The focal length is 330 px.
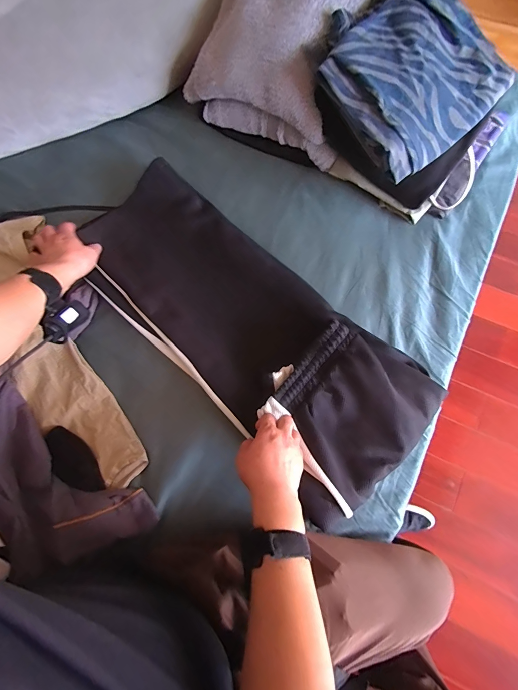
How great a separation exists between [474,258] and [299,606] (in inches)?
25.17

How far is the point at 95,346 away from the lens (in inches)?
23.21

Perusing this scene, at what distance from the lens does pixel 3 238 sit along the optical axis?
59.1 centimetres

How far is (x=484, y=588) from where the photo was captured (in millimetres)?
817

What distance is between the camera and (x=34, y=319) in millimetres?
430

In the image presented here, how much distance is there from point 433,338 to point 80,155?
2.625 ft

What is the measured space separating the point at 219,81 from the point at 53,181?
15.70 inches

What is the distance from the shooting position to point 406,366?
0.516 meters

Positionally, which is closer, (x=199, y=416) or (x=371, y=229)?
(x=199, y=416)

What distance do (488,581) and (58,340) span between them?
1.102 m

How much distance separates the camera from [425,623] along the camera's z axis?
42.8cm

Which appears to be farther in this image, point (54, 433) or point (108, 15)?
point (108, 15)

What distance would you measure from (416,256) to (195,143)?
0.487 meters

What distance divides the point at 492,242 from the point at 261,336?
49.0 cm

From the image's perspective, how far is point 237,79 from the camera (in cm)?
57.6

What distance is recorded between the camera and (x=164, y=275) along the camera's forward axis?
0.588 metres

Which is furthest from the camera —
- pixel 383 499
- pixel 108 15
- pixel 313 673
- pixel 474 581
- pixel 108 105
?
pixel 474 581

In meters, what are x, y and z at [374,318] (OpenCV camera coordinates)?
(0.205, -0.046, 0.579)

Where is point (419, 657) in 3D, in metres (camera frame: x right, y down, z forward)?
(0.248, 0.483, 0.506)

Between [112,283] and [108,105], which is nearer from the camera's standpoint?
[112,283]

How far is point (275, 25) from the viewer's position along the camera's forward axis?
0.528 metres

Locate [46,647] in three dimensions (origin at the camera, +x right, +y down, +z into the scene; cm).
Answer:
(-13.5, 19.2, 20.8)

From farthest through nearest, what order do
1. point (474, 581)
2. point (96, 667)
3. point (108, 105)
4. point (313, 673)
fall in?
point (474, 581) → point (108, 105) → point (313, 673) → point (96, 667)
